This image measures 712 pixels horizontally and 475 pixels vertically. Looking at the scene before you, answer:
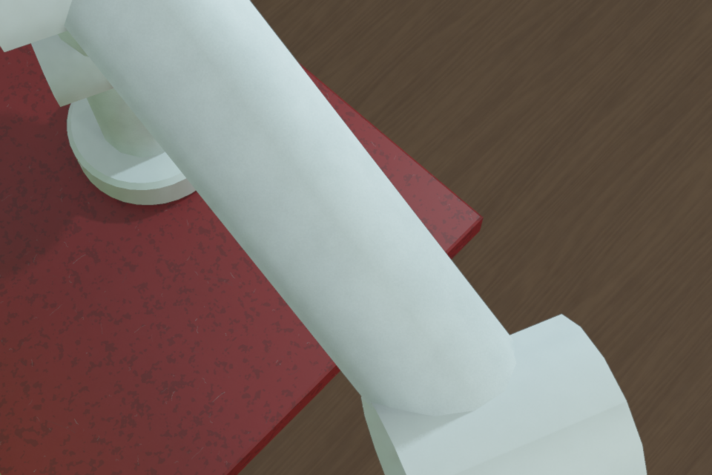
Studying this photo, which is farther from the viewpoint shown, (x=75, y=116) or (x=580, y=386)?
(x=75, y=116)

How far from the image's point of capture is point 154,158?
0.834 meters

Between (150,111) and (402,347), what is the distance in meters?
0.149

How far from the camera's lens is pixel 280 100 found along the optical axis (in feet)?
1.533

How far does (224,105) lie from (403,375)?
0.139 metres

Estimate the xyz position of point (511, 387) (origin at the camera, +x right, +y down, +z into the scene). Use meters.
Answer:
(0.069, 0.067, 0.486)

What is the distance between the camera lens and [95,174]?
83.2cm

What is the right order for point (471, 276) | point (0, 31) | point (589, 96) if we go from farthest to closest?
point (589, 96) > point (471, 276) > point (0, 31)

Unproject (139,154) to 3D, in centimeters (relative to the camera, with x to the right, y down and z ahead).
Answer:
(-16.4, -6.3, 82.9)

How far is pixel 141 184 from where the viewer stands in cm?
82.6

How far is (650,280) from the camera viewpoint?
181.1cm

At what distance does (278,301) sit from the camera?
826 mm

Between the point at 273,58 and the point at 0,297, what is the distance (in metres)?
0.441

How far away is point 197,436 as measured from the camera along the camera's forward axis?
2.579 ft

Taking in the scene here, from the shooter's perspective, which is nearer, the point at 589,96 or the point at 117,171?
the point at 117,171

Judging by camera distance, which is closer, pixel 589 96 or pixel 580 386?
pixel 580 386

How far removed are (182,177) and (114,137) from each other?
0.189 ft

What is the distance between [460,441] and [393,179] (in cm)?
41.3

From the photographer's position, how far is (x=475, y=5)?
79.64 inches

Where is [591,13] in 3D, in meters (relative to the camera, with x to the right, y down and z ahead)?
(0.433, -0.412, 2.015)

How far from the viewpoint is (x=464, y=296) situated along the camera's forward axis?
0.491m

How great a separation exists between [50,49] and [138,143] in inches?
5.88

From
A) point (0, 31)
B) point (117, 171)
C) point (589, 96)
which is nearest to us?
point (0, 31)
